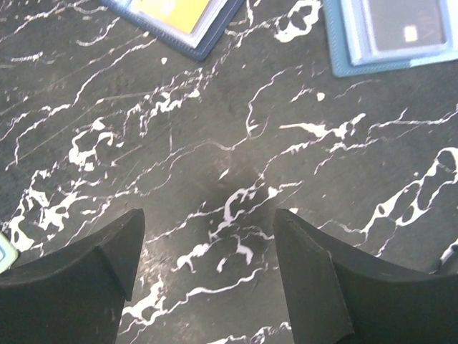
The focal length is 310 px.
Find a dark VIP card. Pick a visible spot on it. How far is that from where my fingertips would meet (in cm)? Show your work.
Where the fingertips would meet: pixel (208, 215), depth ≈ 14.9 cm
Dark VIP card: pixel (404, 21), depth ≈ 22.3 cm
Forward = object depth − fingertip depth = 22.3 − 14.9 = 7.4 cm
Right of the fingertips ≈ 14.1 cm
Down from the fingertips ≈ -13.1 cm
Straight-line distance = √(forward² + right² + down²) = √(7.4² + 14.1² + (-13.1)²) = 20.6 cm
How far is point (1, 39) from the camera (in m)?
0.257
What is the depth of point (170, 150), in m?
0.244
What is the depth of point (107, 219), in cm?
24.5
